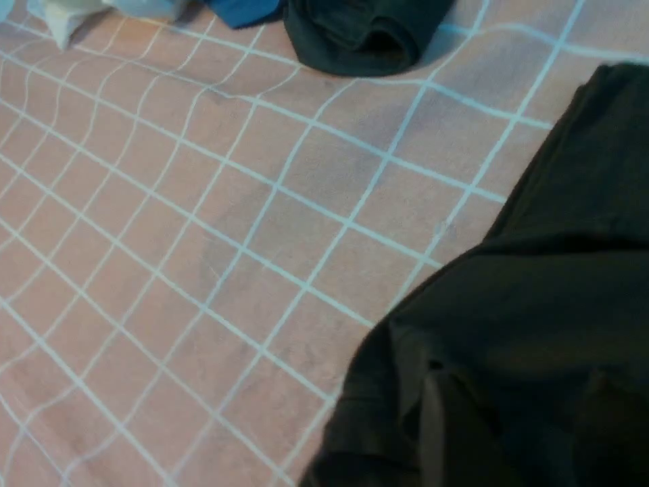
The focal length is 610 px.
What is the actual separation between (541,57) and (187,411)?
0.231 metres

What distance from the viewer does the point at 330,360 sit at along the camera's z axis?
273mm

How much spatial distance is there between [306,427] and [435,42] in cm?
19.2

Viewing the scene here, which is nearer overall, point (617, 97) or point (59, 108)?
point (617, 97)

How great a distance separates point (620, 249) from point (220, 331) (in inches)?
7.08

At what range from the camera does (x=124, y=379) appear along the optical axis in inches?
12.61

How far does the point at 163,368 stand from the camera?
0.311 meters

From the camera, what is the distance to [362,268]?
0.281 m

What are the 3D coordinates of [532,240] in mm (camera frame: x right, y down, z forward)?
(80, -1, 244)

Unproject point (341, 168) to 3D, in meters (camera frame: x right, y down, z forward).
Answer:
(0.008, -0.037, 0.304)

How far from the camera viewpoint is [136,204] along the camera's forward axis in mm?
363

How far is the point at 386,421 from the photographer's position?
21.9 cm

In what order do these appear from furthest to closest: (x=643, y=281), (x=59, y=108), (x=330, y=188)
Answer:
(x=59, y=108) → (x=330, y=188) → (x=643, y=281)

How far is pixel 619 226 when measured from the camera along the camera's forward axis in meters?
0.235

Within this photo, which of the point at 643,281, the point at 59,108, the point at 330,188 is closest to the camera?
the point at 643,281

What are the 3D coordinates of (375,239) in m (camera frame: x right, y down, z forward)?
(0.023, -0.002, 0.283)

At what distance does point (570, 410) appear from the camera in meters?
0.216

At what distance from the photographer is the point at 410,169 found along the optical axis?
287mm

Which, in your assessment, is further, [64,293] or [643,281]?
[64,293]

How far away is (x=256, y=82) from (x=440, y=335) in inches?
7.55

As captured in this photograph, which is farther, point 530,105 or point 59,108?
point 59,108

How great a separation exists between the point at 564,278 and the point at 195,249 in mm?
187

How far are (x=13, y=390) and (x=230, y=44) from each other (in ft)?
0.804
